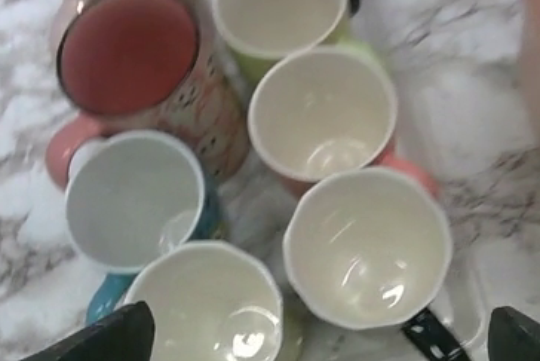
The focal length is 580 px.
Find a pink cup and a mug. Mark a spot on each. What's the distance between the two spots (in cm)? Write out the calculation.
Pink cup: pixel (135, 61), depth ≈ 33.8 cm
Mug: pixel (367, 239), depth ≈ 32.2 cm
Offset in the image plane ≈ 17.0 cm
Depth offset = 33.8 - 32.2 = 1.6 cm
Distance = √(offset in the image plane² + depth offset²) = √(17.0² + 1.6²) = 17.1 cm
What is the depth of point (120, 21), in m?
0.339
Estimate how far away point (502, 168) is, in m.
0.411
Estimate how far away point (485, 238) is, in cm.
39.9
